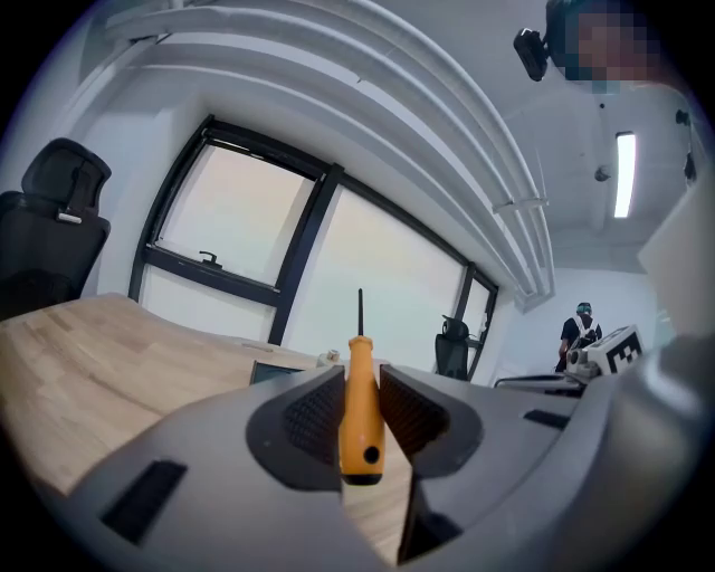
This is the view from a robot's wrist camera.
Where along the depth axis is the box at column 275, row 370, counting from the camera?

Estimated at 358 millimetres.

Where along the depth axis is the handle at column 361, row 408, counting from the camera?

Estimated at 91 millimetres.

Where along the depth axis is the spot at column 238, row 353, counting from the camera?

Estimated at 460 millimetres.

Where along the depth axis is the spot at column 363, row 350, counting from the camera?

Estimated at 116 millimetres.

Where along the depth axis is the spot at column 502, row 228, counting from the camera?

Estimated at 1263 millimetres.

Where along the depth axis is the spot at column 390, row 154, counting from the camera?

Estimated at 802 millimetres.

